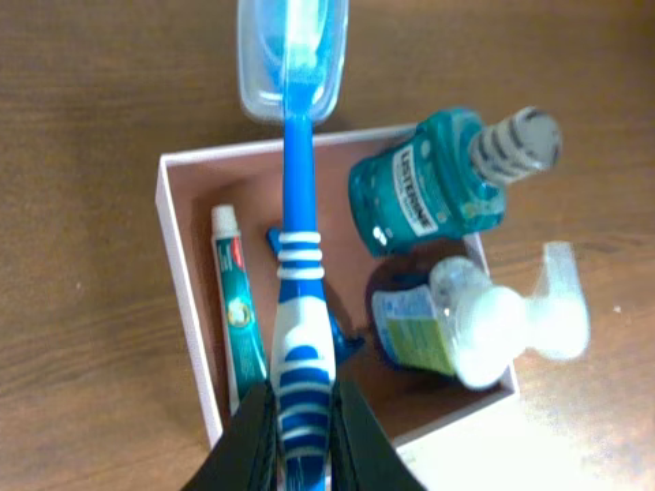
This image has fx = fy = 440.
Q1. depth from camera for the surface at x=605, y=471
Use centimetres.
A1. 43.5

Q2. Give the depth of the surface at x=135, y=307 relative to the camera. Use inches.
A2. 11.8

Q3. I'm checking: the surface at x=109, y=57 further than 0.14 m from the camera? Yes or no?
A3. yes

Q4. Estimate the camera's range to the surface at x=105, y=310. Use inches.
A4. 11.5

